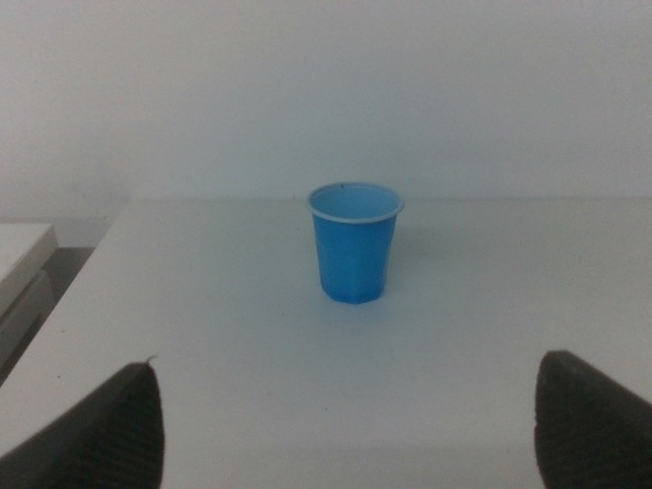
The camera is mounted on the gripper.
Q1. Give the depth of the surface at (106, 38) relative to the camera. A rough figure will do.
A1. about 575 mm

Q2. what is distance of the cup near (355, 242) to the camera
A rough figure will do.
A2. about 430 mm

Q3. How much larger is the depth of the surface at (120, 261) than that of the surface at (568, 368)? A rough figure will do.
A3. about 430 mm

Q4. Which sits in front relative to the camera, the surface at (462, 56) or the surface at (116, 371)?
A4. the surface at (116, 371)

Q5. Estimate depth: the surface at (651, 459). A rough figure will do.
A5. about 79 mm

